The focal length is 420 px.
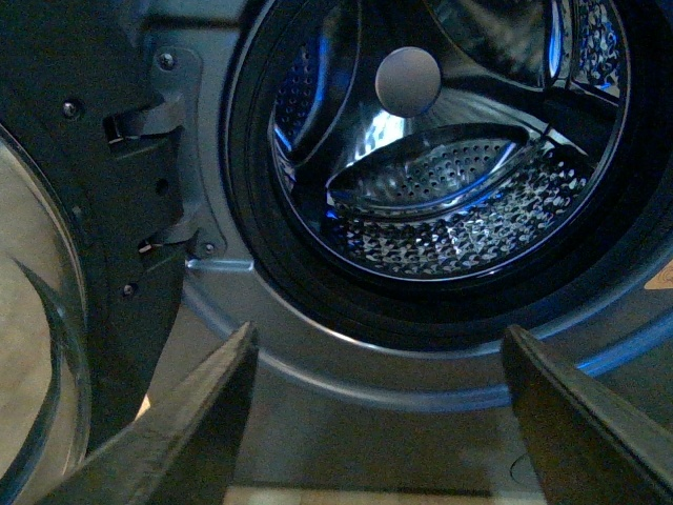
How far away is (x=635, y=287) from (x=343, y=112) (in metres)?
0.514

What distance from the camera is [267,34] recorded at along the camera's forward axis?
0.259m

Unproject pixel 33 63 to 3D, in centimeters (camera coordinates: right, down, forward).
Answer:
(-13.1, -8.4, 17.9)

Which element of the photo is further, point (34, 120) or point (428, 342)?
point (428, 342)

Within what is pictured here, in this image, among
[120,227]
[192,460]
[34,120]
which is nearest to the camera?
[192,460]

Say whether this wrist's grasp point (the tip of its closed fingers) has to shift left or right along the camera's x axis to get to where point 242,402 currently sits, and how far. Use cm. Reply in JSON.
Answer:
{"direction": "left", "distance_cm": 3.0}

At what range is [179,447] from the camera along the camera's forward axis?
0.203ft

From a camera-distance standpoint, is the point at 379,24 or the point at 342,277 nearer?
the point at 342,277

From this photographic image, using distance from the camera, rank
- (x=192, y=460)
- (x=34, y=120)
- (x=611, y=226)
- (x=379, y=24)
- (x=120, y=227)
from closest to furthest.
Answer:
(x=192, y=460), (x=34, y=120), (x=120, y=227), (x=611, y=226), (x=379, y=24)

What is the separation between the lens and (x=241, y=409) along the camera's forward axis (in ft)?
0.289

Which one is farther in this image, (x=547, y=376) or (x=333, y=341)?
(x=333, y=341)

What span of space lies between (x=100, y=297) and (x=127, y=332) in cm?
4.0

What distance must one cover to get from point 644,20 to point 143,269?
1.230ft

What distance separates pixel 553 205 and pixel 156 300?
588 mm

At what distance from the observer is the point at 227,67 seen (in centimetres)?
26.5

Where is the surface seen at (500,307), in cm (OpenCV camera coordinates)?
(16.2, 4.9, 41.3)

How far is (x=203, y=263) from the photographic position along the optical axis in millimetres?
345

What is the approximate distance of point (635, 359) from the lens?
0.397 m

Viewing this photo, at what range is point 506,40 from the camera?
0.649 metres

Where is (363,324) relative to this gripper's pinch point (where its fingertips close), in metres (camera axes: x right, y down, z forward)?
(0.015, 0.044, 0.296)

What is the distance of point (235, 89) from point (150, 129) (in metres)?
0.060

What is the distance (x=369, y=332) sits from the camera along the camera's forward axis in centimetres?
39.9

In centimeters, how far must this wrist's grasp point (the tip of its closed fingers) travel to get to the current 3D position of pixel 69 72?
19.5

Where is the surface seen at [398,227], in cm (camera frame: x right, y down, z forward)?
(11.4, -5.6, 77.4)

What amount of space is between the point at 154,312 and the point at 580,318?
14.08 inches

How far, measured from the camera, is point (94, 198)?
222 millimetres

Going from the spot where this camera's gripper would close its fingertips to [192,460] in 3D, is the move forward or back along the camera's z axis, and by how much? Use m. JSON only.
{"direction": "back", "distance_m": 0.036}
